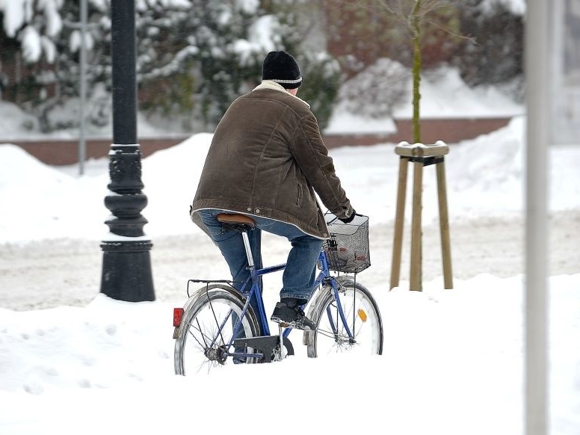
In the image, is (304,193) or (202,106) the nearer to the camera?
(304,193)

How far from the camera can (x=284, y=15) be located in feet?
135

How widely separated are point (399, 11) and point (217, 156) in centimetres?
499

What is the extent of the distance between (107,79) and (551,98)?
35554 millimetres

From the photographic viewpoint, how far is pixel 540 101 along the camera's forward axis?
5.50m

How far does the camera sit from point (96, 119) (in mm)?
40437

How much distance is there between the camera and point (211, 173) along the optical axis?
900cm

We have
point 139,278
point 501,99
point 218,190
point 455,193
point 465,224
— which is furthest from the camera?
point 501,99

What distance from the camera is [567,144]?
5.71 meters

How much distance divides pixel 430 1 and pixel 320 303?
4.64 meters

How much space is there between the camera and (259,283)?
9469 mm

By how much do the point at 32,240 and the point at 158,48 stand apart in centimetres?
1879

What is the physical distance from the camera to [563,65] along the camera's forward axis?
5.75 m

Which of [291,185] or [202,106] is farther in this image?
[202,106]

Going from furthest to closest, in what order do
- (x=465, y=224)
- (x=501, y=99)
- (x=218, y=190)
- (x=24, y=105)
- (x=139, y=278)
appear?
(x=501, y=99) → (x=24, y=105) → (x=465, y=224) → (x=139, y=278) → (x=218, y=190)

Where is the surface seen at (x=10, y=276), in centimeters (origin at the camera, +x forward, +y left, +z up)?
(1897, 270, -58)

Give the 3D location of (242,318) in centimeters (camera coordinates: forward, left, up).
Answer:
(927, 22, -48)

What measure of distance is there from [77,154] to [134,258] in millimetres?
25336

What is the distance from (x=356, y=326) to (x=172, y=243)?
1214 cm

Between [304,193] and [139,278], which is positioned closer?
[304,193]

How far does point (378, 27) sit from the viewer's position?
4562 centimetres

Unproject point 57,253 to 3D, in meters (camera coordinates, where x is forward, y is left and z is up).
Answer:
(21.25, 2.52, -0.39)

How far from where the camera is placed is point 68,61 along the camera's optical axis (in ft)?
130
